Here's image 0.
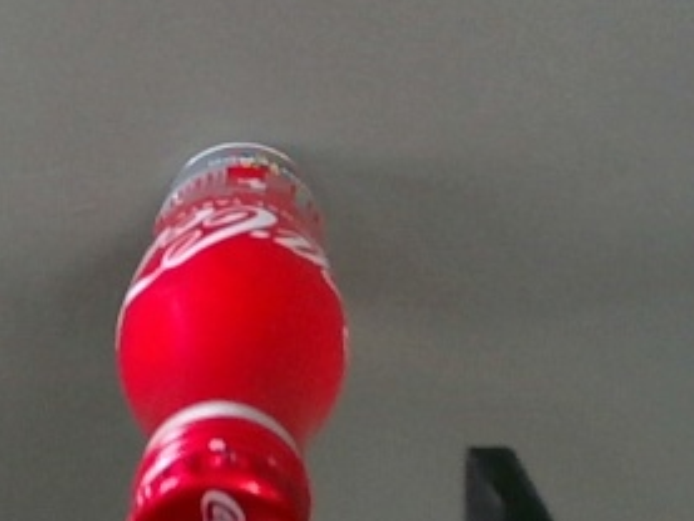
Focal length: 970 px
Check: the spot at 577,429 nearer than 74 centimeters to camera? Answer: Yes.
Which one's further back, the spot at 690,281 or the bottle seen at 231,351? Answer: The spot at 690,281.
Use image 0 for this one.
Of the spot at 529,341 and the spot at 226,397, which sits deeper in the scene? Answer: The spot at 529,341.
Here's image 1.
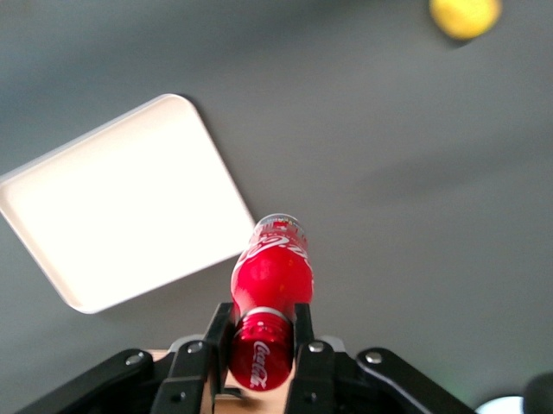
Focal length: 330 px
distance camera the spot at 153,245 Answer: 54.8 centimeters.
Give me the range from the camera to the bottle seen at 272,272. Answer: 17.0 centimeters.
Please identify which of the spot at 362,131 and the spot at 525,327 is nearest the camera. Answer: The spot at 362,131.
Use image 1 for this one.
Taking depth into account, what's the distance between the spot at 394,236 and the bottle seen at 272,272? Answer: 40.6 centimeters.
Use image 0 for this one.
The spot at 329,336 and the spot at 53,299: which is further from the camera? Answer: The spot at 53,299.
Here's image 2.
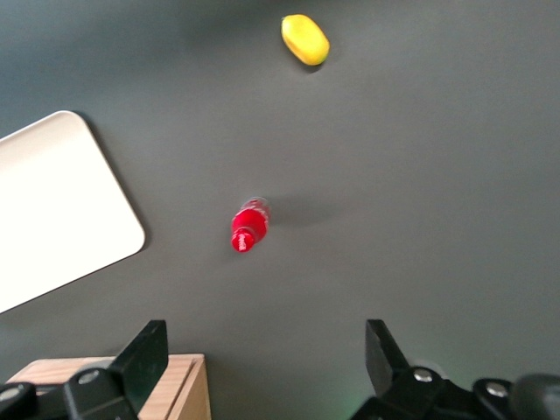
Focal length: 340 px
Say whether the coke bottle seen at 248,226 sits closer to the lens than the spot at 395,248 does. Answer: Yes.
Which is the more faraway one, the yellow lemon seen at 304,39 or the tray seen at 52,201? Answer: The tray.
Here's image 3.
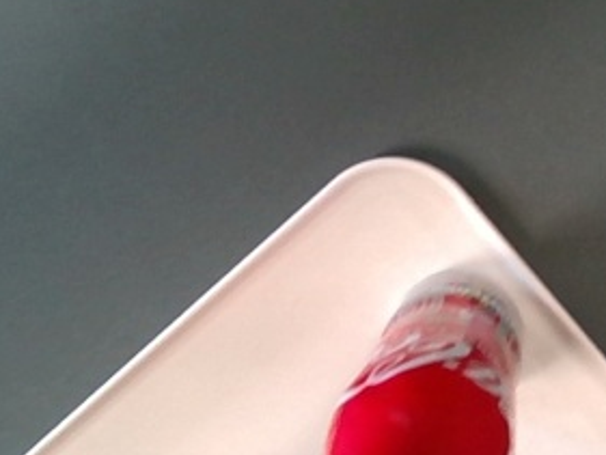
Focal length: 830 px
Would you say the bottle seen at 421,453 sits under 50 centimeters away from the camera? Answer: Yes.
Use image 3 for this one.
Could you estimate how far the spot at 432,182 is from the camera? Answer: 31.0 centimeters.
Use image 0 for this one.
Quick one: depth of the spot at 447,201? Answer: 32.0 centimeters.
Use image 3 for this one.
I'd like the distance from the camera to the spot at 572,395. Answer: 30.9 centimeters.
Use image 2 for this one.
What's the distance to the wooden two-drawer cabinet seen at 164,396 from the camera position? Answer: 53.1 centimeters.
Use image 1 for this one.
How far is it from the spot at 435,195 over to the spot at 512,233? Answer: 14.4 centimeters.
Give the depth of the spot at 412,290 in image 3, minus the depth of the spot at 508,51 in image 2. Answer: -22.5 centimeters.
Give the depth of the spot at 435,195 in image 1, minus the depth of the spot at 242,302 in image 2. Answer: -11.0 centimeters.
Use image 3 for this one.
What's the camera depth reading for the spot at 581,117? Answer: 29.6 centimeters.
